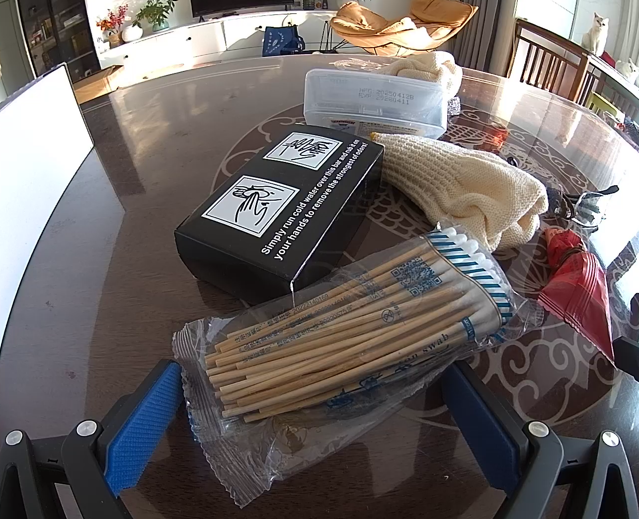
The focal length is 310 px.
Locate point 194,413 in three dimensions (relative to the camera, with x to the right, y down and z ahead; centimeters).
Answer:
(-4.6, 5.7, 9.7)

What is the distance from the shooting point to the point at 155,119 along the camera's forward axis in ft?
0.94

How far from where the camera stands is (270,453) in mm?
90

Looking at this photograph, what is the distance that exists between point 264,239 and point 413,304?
0.06 meters

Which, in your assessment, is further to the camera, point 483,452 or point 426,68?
point 426,68

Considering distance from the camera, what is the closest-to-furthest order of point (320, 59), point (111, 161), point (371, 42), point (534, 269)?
point (534, 269), point (111, 161), point (320, 59), point (371, 42)

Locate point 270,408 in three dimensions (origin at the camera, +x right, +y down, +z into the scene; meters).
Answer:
(-0.017, 0.051, 0.095)

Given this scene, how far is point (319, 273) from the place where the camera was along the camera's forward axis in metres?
0.13

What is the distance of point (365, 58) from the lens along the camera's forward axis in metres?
0.43

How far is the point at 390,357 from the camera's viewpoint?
9.6cm

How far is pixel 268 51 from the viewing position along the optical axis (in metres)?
2.07

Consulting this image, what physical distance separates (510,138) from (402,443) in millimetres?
322

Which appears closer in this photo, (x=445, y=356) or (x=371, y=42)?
(x=445, y=356)

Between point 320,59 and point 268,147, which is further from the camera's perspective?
point 320,59

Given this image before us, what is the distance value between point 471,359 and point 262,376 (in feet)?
0.30

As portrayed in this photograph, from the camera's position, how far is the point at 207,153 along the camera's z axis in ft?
0.76

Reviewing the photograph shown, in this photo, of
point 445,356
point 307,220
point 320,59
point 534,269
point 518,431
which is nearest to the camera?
point 518,431

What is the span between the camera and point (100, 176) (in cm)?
21.7

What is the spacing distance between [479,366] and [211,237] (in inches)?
5.12

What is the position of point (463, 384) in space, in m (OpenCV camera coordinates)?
(0.050, 0.042, 0.092)

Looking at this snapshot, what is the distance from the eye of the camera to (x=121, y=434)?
0.202ft

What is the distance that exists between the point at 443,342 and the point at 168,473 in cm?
11.6

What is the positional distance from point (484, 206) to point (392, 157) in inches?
2.44
